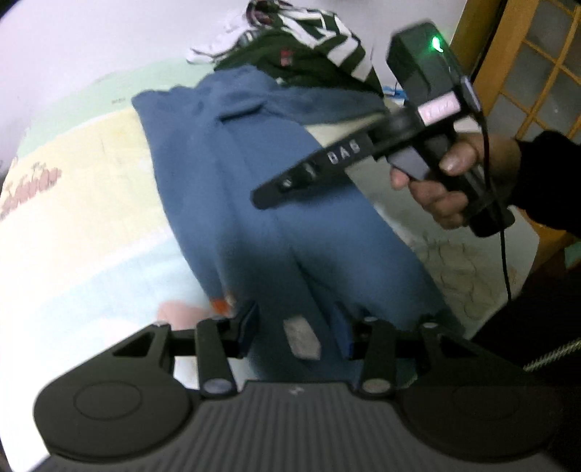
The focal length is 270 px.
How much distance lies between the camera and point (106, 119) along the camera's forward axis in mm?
334

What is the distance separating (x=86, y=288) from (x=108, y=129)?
277 mm

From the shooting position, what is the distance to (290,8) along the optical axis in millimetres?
433

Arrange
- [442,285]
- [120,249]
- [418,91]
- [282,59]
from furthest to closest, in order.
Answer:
[282,59]
[442,285]
[120,249]
[418,91]

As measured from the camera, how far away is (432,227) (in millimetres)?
295

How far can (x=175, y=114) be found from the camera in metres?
0.302

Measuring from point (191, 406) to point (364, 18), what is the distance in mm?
1041

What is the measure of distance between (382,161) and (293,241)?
0.216 metres

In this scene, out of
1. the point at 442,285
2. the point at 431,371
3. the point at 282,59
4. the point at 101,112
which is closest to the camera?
the point at 431,371

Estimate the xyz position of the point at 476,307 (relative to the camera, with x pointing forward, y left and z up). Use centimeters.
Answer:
(23.6, -18.8, -6.9)

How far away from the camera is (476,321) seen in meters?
0.226

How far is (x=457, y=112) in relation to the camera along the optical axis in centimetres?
14.6

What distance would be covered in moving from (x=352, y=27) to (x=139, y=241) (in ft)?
2.997

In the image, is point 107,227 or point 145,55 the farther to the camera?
point 145,55

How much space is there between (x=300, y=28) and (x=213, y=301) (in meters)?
0.564

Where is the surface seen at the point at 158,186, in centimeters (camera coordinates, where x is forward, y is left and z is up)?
(24.7, 14.4, 5.7)

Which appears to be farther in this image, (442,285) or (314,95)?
(314,95)

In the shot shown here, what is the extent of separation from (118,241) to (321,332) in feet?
0.655

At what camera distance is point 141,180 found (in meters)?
0.265

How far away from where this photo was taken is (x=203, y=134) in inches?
10.81

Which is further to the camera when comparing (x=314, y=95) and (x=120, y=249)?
(x=314, y=95)

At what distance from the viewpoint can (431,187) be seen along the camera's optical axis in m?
0.200

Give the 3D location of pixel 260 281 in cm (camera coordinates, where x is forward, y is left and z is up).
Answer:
(19.4, 2.8, -2.9)
